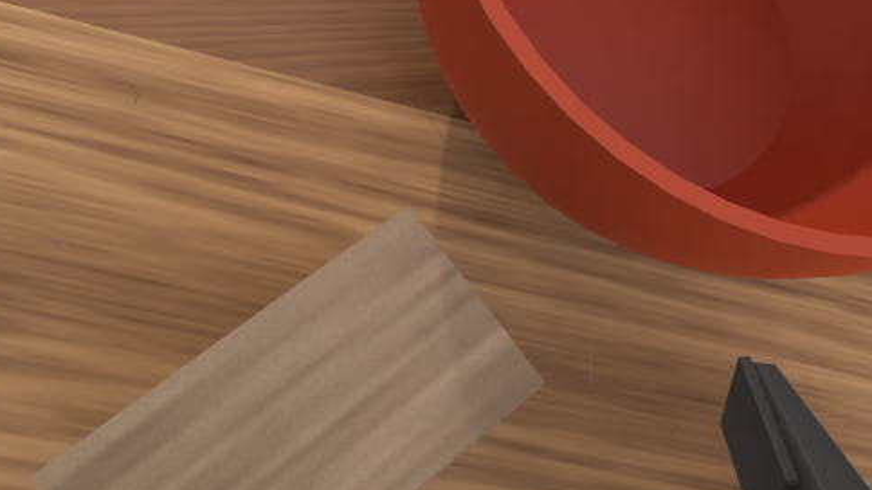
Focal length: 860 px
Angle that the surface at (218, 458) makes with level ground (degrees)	0°
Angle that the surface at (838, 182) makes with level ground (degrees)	56°
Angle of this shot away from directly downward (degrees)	16°
